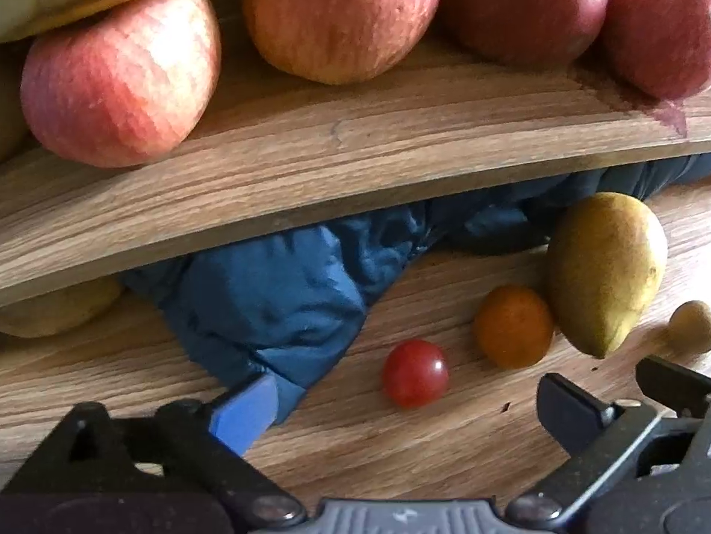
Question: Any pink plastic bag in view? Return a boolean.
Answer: False

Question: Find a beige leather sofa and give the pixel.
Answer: I can't see the beige leather sofa here.

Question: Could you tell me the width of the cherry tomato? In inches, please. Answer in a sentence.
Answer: The width across the cherry tomato works out to 1.0 inches.

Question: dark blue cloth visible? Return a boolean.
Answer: True

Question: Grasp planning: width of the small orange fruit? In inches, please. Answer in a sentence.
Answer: The real-world width of the small orange fruit is close to 1.3 inches.

